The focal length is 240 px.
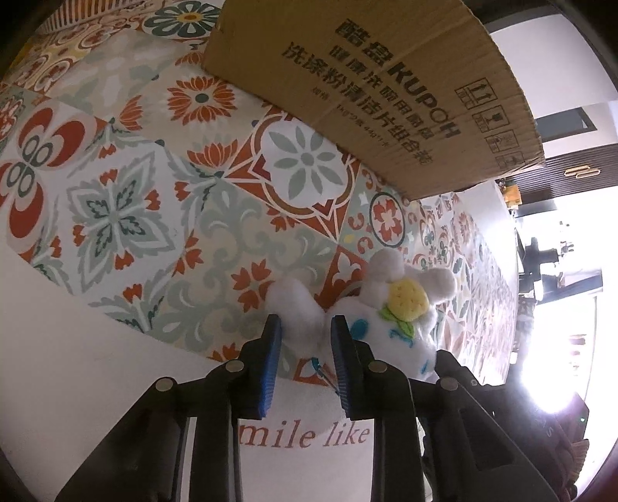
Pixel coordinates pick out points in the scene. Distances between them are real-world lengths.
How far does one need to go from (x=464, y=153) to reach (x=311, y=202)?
0.125 m

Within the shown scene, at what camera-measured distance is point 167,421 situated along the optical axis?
0.164ft

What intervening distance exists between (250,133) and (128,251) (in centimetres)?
11.0

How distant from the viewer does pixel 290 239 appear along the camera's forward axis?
0.155 metres

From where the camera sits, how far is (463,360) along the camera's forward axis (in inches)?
11.49

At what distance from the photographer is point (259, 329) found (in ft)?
0.453

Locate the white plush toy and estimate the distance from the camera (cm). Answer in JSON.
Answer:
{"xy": [390, 309], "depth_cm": 12.5}

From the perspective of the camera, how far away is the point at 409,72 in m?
0.095

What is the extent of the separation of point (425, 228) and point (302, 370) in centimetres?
20.1

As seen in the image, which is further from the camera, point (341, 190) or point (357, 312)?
point (341, 190)

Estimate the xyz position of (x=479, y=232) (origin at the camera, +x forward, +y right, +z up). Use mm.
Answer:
(363, 330, 57)

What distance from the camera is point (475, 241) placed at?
0.343 m

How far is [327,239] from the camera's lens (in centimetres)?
17.0

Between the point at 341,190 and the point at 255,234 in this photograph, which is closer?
the point at 255,234

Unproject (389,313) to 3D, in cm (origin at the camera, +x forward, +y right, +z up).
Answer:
(12.5, 4.7, -2.8)

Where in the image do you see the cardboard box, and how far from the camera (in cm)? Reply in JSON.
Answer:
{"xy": [386, 97], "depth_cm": 11.9}

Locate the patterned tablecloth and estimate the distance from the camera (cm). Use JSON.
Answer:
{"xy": [128, 216], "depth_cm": 10.3}

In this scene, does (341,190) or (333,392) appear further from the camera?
(341,190)

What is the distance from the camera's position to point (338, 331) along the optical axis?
10.4cm

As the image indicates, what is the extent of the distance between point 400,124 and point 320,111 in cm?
6.0
